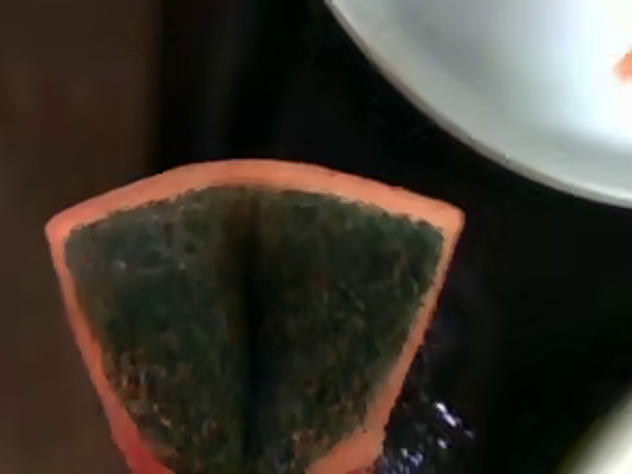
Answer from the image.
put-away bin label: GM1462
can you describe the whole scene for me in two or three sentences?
a wedge-shaped thing that looks like a sponge, with a dark green rough face and an orange rim, fills much of the view. a pale round dish sits at the top right with a small orange bit in it. the background is mostly dark, with some shiny specks near the bottom and a blurry pale shape in the lower right corner.
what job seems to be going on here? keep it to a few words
probably washing dishes
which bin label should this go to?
it should go to the bin labelled GM1462.
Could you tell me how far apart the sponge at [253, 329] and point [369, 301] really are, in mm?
13 mm.
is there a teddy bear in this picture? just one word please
no
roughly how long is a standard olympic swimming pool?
50 metres
